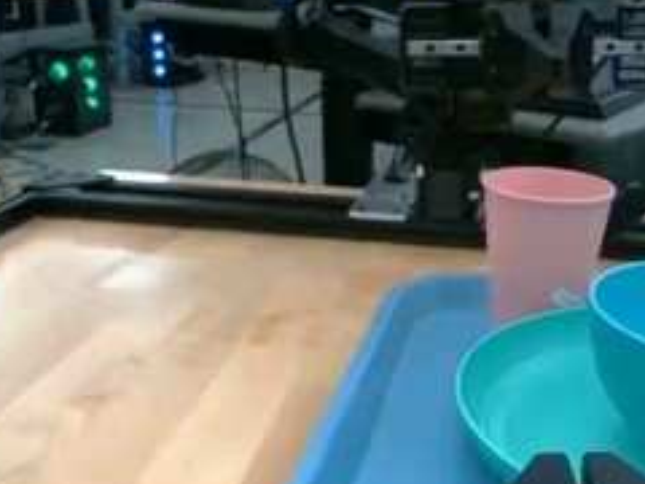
**depth of point x=186, y=60
A) 55.1 inches B) 16.3 inches C) 30.0 inches D) 8.9 inches**
A

**Say the depth of point x=442, y=275.
A) 24.5 inches B) 13.7 inches**
A

**between point x=530, y=450 and point x=313, y=1 which is further from camera
A) point x=530, y=450 B) point x=313, y=1**
B

**What's the camera depth reading for point x=557, y=173?
A) 22.1 inches B) 5.0 inches C) 13.4 inches D) 8.2 inches**
A

**What's the range from the camera to point x=181, y=401?
A) 38.7 inches B) 10.0 inches C) 5.1 inches D) 19.7 inches**
D

**Tell me how far it is between point x=181, y=401 and point x=186, y=60.
A) 71.6 inches B) 20.7 inches C) 38.5 inches**
C

**From where this photo was taken, how far away is point x=243, y=213?
A) 31.6 inches B) 52.7 inches C) 87.6 inches D) 145.9 inches**
A

